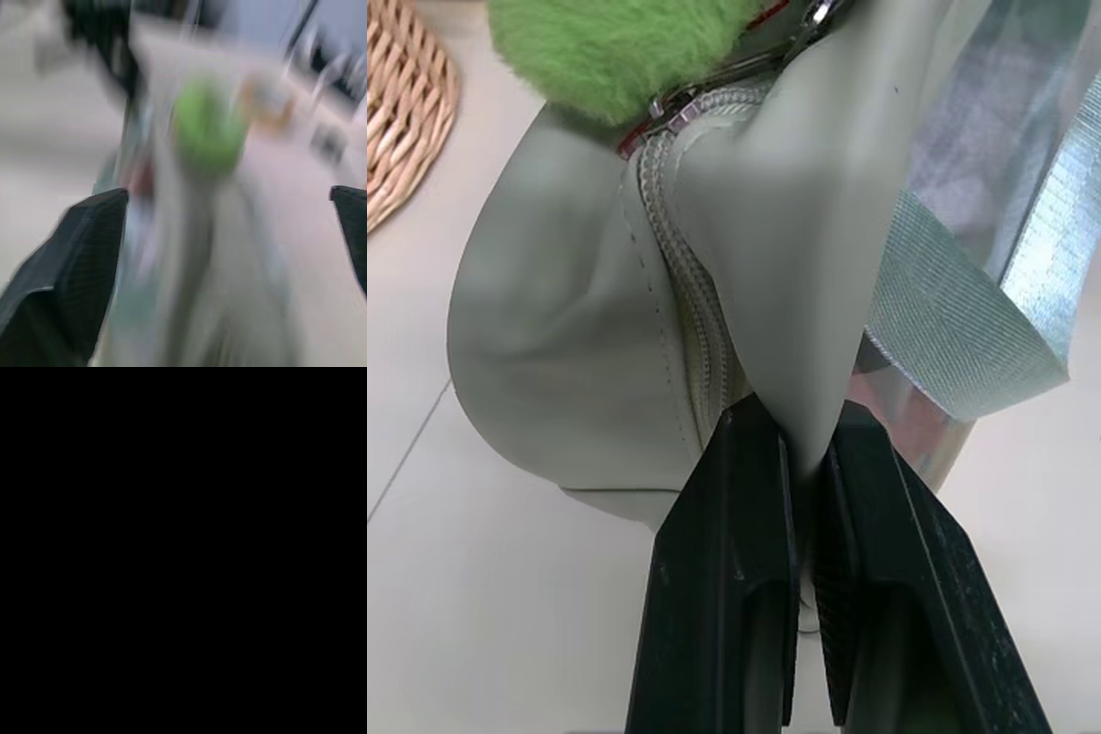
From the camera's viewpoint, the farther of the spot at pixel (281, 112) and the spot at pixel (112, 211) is the spot at pixel (281, 112).
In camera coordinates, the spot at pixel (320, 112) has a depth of fifty-nine centimetres.
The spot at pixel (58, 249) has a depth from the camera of seven centimetres.
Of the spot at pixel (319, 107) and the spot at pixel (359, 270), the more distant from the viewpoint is the spot at pixel (319, 107).
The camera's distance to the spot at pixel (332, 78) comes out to fifty-eight centimetres.
